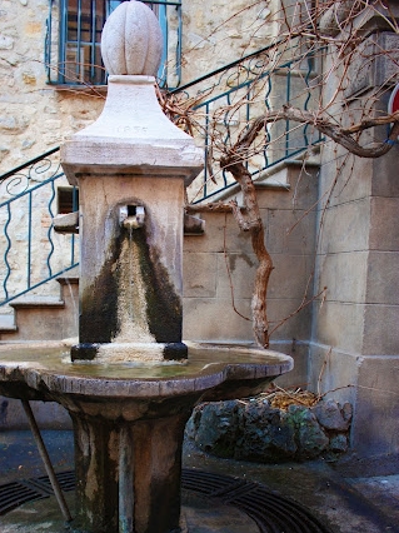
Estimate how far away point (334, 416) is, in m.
4.527
